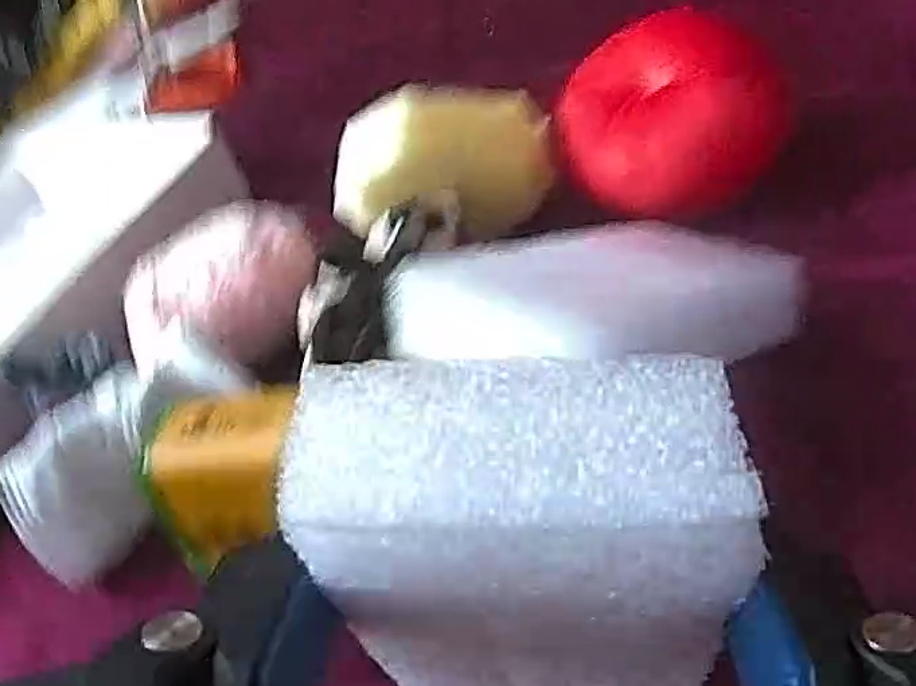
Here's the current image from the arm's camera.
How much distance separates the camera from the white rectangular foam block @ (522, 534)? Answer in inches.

Depth: 3.3 in.

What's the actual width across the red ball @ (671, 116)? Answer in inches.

roughly 2.5 in

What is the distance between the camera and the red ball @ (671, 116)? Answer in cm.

The red ball @ (671, 116) sits about 21.7 cm away.

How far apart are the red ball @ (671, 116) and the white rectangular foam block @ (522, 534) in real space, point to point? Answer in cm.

I get 15.4 cm.

